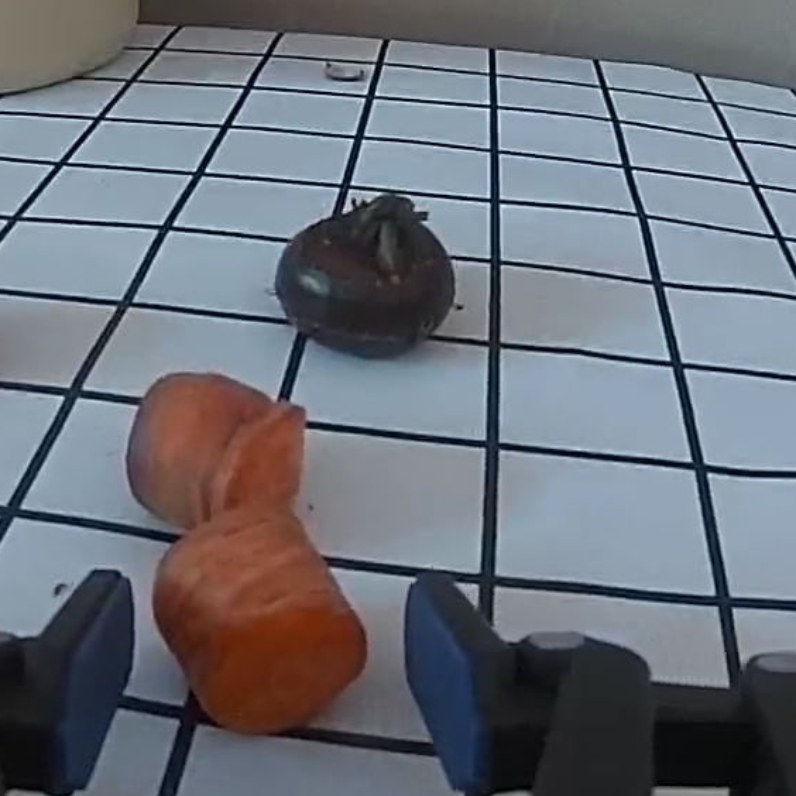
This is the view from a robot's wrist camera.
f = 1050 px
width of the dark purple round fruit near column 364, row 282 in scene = 4.2 centimeters
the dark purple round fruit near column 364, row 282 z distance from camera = 24.5 centimeters
